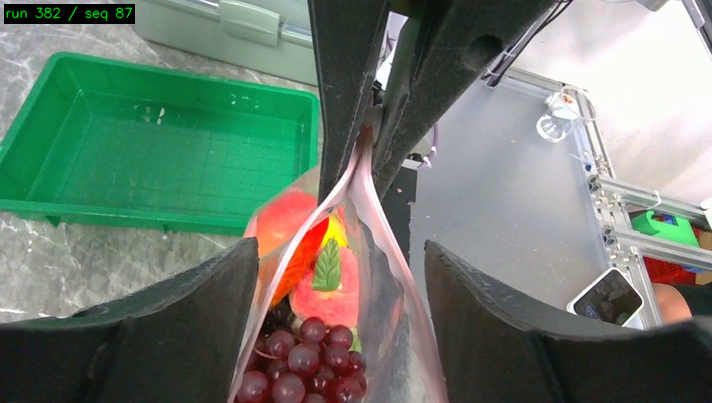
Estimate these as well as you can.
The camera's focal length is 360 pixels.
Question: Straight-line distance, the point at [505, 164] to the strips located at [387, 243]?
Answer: From the point at [505, 164] to the strips located at [387, 243] it is 25.8 inches.

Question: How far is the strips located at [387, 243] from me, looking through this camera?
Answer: In this image, the depth of the strips located at [387, 243] is roughly 4.8 inches.

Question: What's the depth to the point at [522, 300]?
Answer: The point at [522, 300] appears at a camera distance of 3.4 inches.

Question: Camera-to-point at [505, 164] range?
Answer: The distance between the lens and the point at [505, 164] is 27.8 inches.

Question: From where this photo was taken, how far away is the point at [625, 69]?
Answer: The point at [625, 69] sits 40.4 inches from the camera.

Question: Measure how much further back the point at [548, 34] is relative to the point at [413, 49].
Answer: Relative to the camera, the point at [548, 34] is deeper than the point at [413, 49] by 32.9 inches.

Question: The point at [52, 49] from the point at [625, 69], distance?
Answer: In the real scene, the point at [52, 49] and the point at [625, 69] are separated by 52.8 inches, point to point.

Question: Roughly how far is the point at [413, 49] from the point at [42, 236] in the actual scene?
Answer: distance from the point at [413, 49] to the point at [42, 236] is roughly 21.0 inches

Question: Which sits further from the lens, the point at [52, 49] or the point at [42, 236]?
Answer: As for the point at [42, 236] and the point at [52, 49], the farther away is the point at [52, 49].

